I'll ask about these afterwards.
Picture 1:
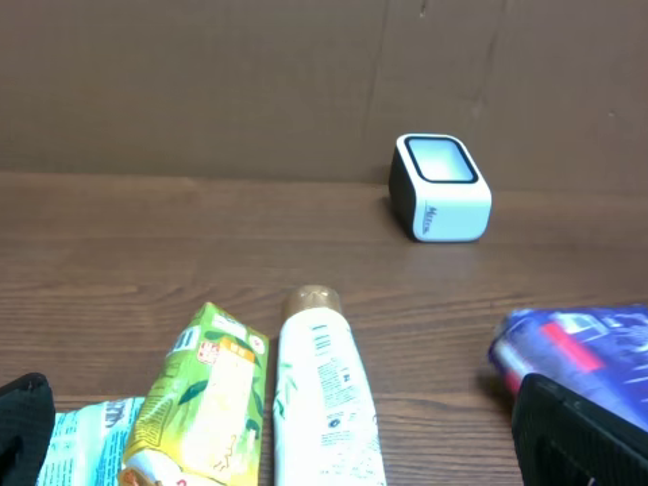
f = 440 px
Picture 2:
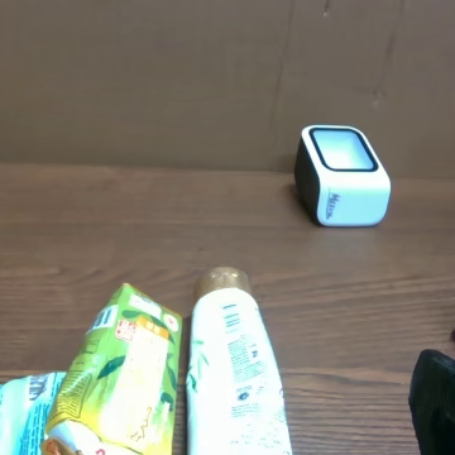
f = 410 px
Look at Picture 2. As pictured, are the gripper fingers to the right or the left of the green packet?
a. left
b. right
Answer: b
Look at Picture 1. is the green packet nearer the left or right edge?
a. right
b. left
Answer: b
